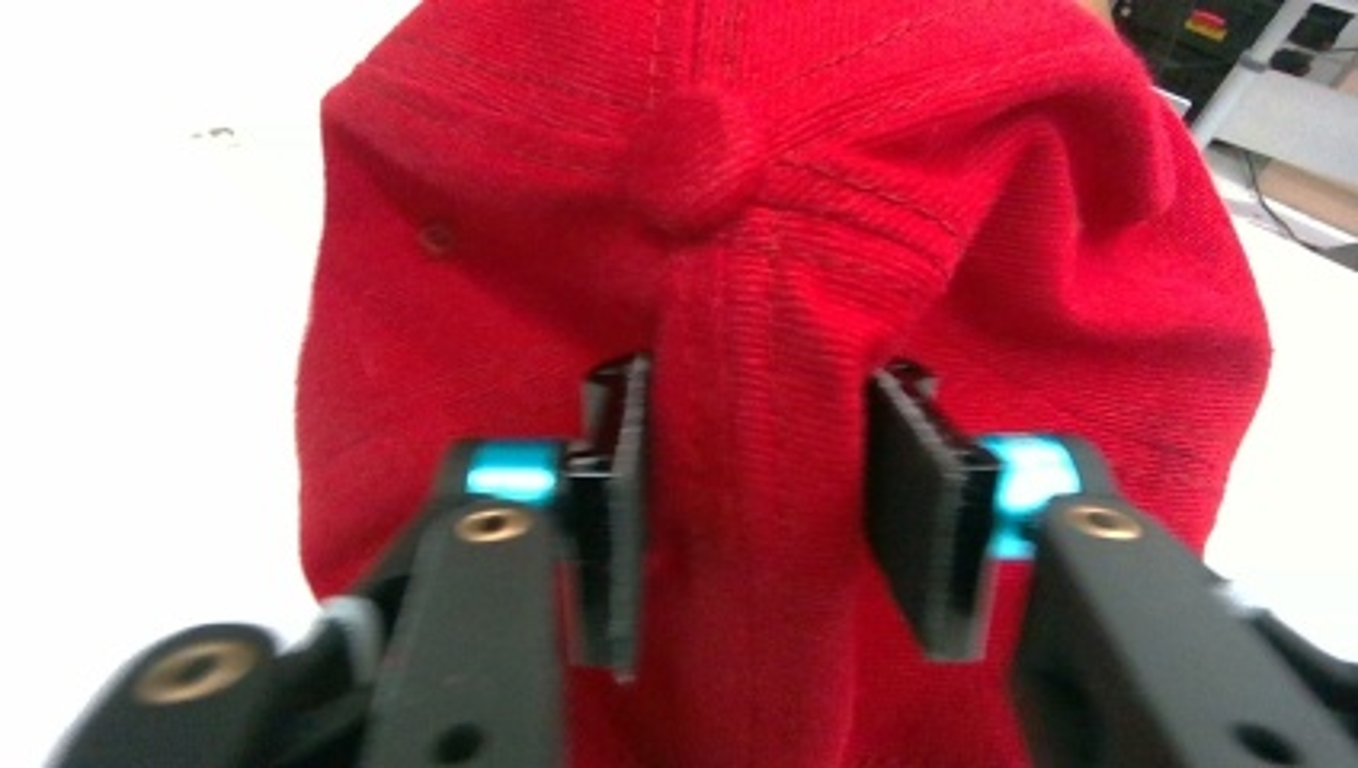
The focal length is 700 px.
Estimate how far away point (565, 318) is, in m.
0.099
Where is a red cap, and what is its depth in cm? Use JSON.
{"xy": [776, 190], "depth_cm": 9.6}
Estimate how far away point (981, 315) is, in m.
0.105
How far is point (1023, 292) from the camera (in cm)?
10.1
